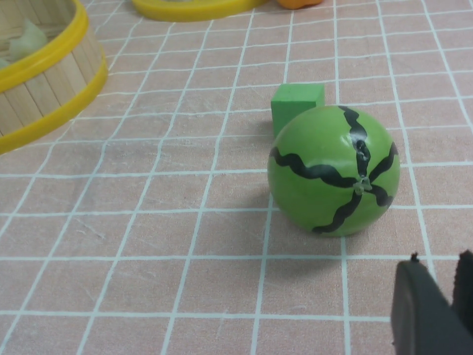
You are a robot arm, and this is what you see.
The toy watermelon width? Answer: About 74 millimetres.
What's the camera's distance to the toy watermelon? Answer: About 235 millimetres.
